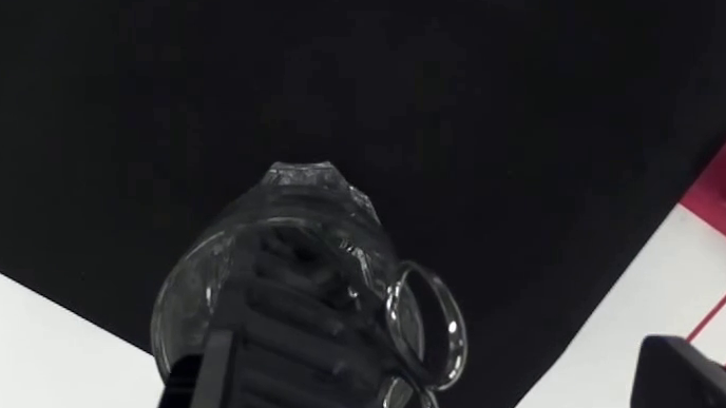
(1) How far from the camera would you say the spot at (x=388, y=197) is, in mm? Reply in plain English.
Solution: The depth of the spot at (x=388, y=197) is 324mm.
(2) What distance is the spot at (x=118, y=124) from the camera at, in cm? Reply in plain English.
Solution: The distance from the camera to the spot at (x=118, y=124) is 30.8cm.
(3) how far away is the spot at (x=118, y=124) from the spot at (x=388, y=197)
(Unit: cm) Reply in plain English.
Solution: The spot at (x=388, y=197) and the spot at (x=118, y=124) sit about 12.2cm from each other.
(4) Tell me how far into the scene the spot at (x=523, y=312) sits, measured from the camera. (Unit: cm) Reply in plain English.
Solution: The range from the camera to the spot at (x=523, y=312) is 34.1cm.
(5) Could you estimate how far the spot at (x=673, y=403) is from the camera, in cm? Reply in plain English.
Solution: From the viewpoint of this photo, the spot at (x=673, y=403) is 15.0cm away.
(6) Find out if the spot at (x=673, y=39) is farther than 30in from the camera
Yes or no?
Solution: no
